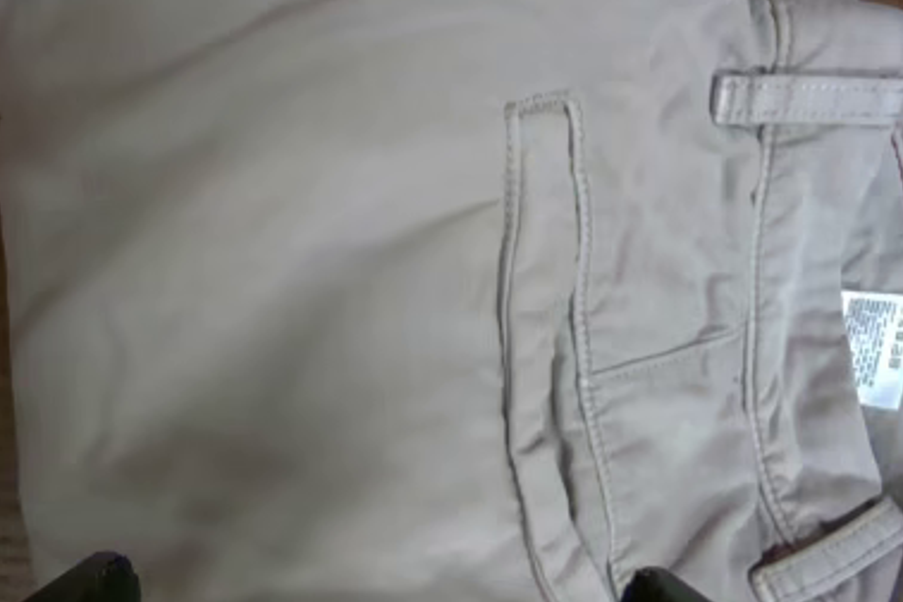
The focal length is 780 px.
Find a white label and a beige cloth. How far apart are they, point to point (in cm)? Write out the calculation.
White label: pixel (877, 311), depth ≈ 23.7 cm
Beige cloth: pixel (455, 213), depth ≈ 17.9 cm
Offset in the image plane ≈ 13.7 cm
Depth offset = 23.7 − 17.9 = 5.8 cm
Total distance = √(offset in the image plane² + depth offset²) = √(13.7² + 5.8²) = 14.9 cm
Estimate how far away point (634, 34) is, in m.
0.189
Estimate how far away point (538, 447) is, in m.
0.191
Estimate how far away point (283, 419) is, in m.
0.172
